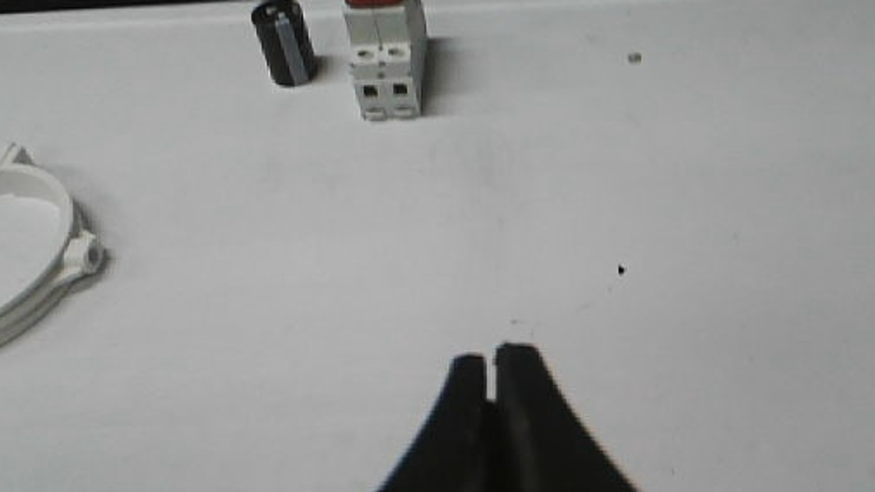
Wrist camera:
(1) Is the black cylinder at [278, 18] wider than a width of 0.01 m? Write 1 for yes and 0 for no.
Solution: 1
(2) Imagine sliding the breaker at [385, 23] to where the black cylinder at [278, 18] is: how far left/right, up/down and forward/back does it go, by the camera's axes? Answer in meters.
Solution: Left 0.067 m, then up 0.009 m, then forward 0.030 m.
